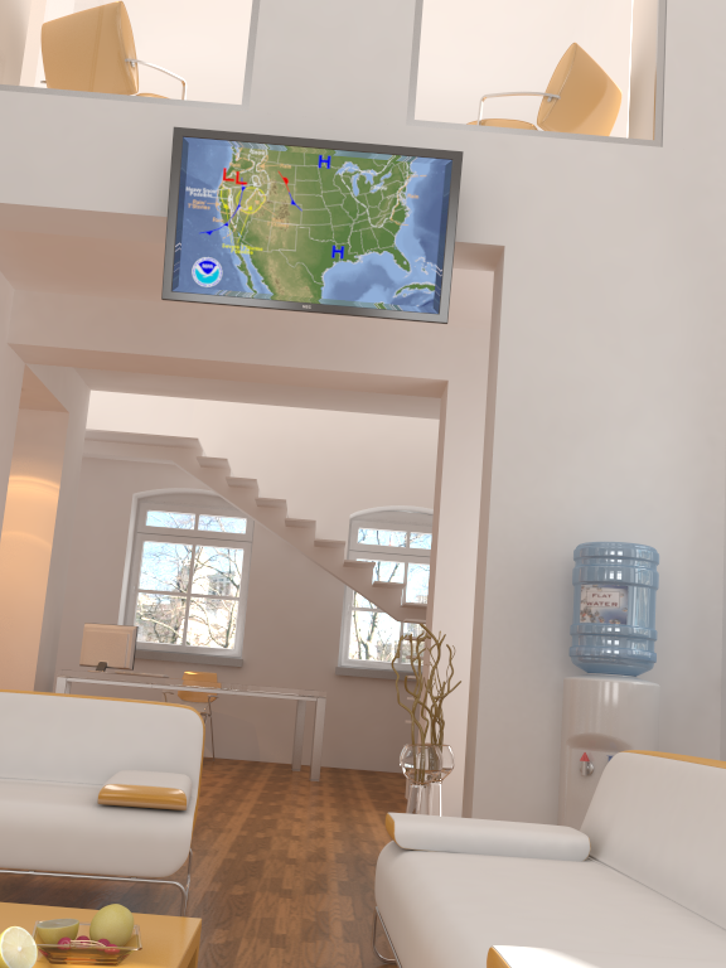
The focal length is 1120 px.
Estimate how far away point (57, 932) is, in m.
2.387
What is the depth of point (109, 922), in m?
2.409
